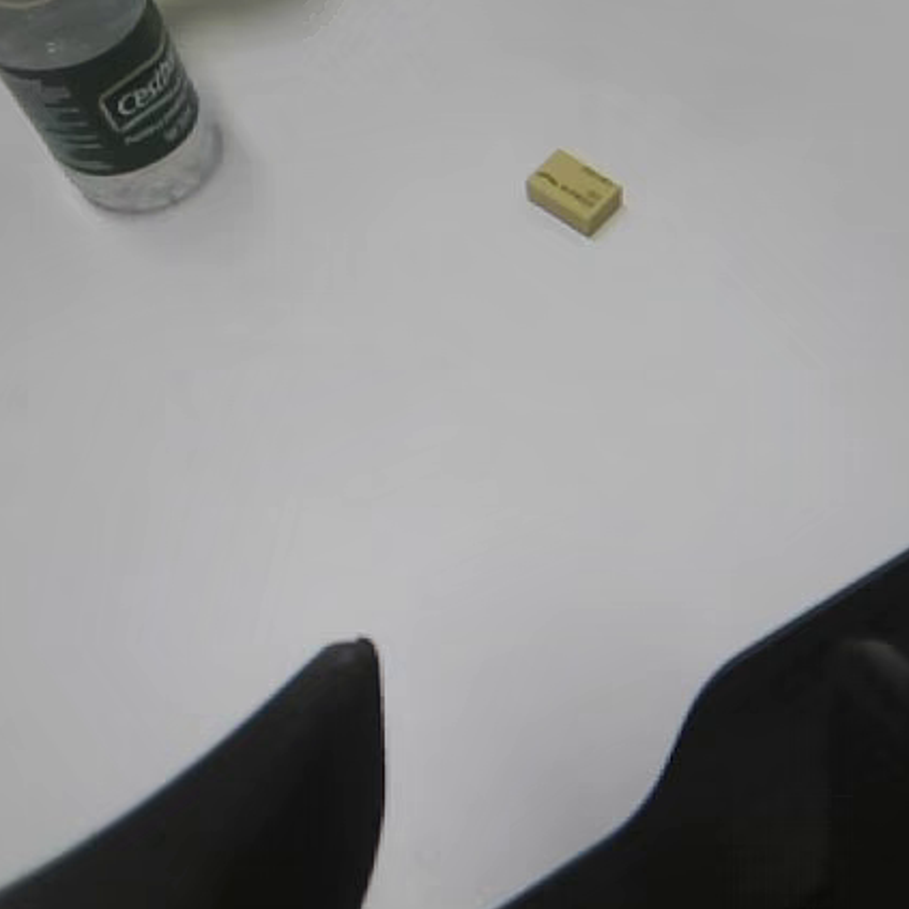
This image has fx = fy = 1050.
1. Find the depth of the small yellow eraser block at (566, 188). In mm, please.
402 mm.
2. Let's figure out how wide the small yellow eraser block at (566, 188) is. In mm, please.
22 mm.
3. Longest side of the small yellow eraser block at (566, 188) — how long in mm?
34 mm.
